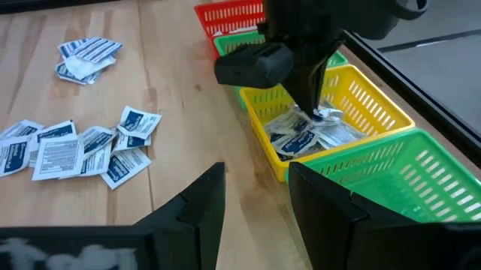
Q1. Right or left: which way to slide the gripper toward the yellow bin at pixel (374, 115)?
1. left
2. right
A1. 2. right

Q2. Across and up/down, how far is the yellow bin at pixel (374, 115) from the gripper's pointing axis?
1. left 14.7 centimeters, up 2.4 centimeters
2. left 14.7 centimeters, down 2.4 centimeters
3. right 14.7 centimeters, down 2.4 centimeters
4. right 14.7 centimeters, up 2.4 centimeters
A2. 3. right 14.7 centimeters, down 2.4 centimeters

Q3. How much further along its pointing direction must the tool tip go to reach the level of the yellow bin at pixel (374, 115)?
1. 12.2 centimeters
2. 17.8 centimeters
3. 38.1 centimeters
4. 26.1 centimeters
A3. 2. 17.8 centimeters

